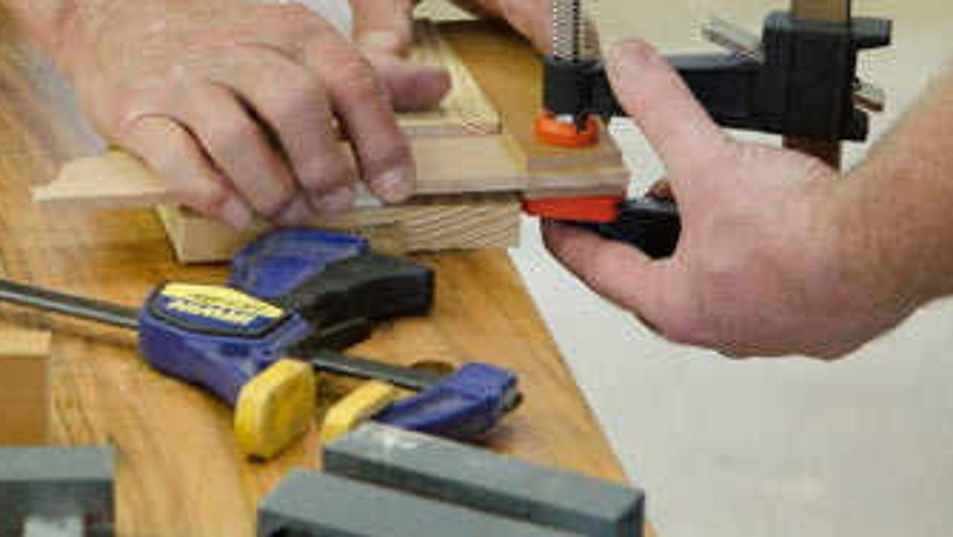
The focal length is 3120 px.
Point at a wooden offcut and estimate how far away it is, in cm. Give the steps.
Position in the image: (446, 167)
Endpoints: (47, 207), (606, 138)
Size in pixels = √((606 - 47)² + (207 - 138)²) = 563 px
Actual size ≈ 22.2 cm
Distance = focal length × actual size / size in pixels = 3120 × 22.2 / 563 = 123.0 cm
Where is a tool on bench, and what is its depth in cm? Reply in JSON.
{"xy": [258, 332], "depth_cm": 111.0}
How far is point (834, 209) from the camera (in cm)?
112.6
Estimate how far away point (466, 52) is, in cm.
134.6
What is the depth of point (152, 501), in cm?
105.7
